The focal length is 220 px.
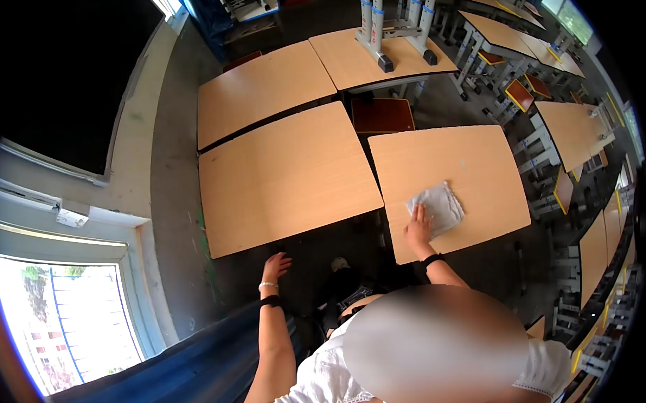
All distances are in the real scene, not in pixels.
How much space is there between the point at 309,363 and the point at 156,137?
0.79m

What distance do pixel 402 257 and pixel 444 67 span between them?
2.928ft

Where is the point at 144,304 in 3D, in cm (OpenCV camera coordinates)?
(-50.2, 27.9, 40.0)

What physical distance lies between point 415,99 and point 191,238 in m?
1.48

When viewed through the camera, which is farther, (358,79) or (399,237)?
(358,79)

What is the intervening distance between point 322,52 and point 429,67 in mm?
503

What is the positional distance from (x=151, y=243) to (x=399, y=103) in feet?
4.24

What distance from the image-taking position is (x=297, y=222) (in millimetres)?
697

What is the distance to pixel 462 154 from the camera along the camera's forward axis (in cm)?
68.8

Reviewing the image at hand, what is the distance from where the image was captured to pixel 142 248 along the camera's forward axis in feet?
1.53

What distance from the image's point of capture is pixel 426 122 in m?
1.57

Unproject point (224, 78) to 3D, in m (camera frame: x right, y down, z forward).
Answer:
(-0.501, -0.642, 0.900)

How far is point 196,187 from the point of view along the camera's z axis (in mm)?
775

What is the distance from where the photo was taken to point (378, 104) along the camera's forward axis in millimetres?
1086

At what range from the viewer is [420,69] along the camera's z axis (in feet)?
2.54

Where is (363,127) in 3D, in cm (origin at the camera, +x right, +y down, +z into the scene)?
(20.7, -38.1, 105.1)

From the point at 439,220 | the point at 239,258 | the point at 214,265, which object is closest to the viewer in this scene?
the point at 439,220

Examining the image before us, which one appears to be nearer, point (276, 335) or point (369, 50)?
point (276, 335)

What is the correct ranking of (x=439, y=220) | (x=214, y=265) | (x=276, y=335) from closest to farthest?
(x=276, y=335) → (x=439, y=220) → (x=214, y=265)

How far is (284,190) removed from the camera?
2.368 feet

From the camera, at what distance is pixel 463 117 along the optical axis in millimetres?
1473

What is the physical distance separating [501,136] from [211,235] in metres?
1.25

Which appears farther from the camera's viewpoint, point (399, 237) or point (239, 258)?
point (239, 258)
